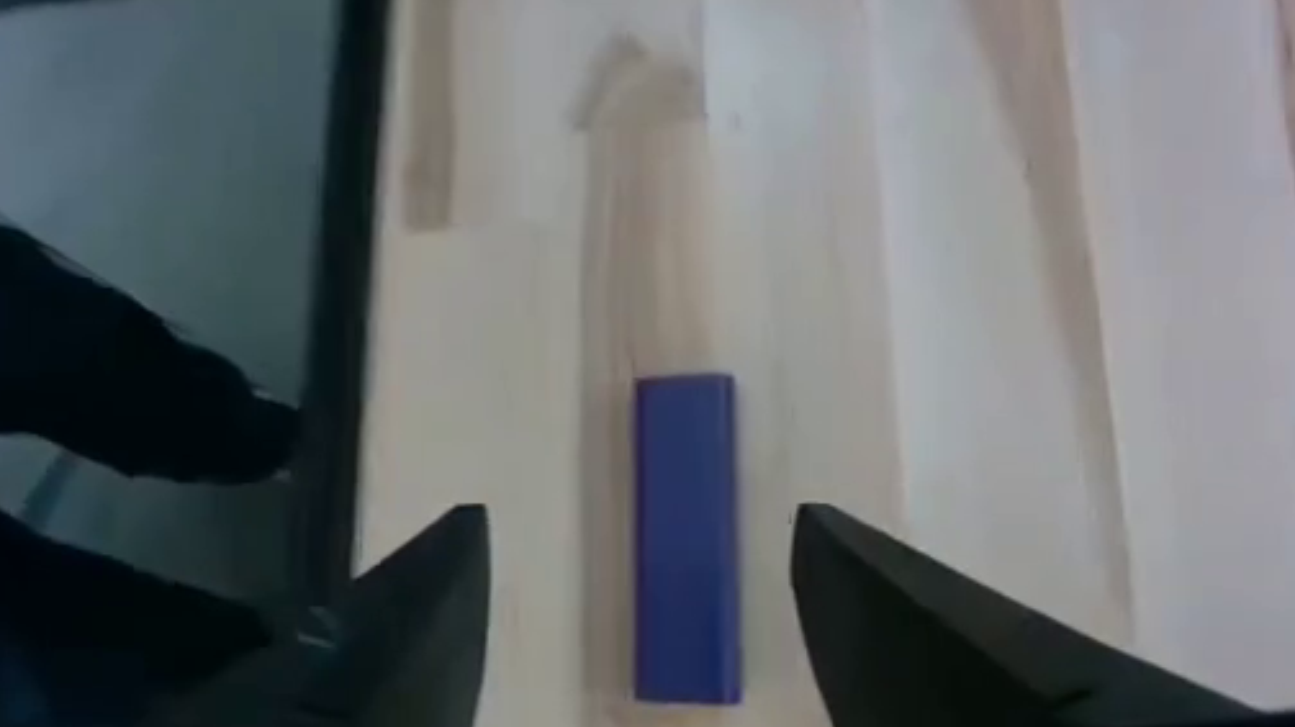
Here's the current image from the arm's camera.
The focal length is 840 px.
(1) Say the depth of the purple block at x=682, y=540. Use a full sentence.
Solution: In this image, the depth of the purple block at x=682, y=540 is roughly 196 mm.
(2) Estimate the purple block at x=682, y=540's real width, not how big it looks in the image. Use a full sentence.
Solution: The physical width of the purple block at x=682, y=540 comes out to 24 mm.
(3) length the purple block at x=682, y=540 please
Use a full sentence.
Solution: The estimate for the length of the purple block at x=682, y=540 is 76 mm.
